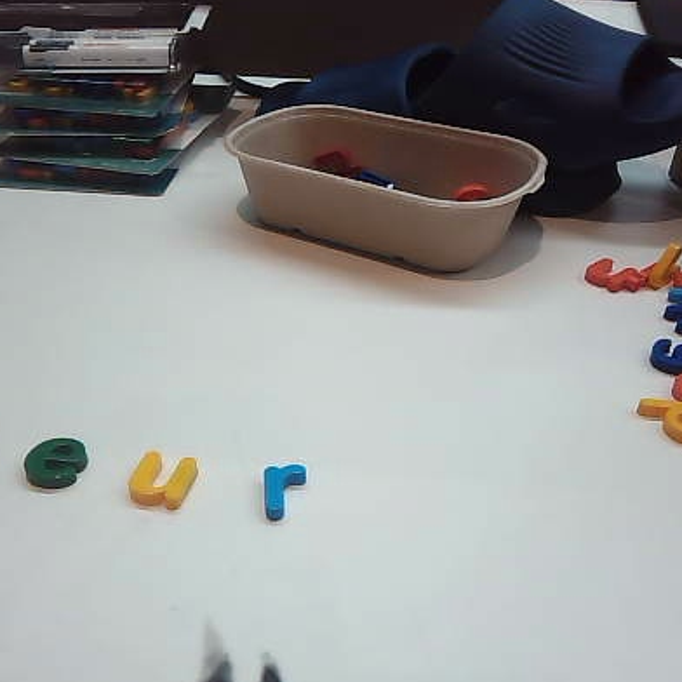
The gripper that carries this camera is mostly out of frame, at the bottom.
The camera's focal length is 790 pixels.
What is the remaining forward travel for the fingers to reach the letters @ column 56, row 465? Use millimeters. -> 181 mm.
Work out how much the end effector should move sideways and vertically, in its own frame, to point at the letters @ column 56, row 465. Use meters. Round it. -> 0.10 m left and 0.11 m down.
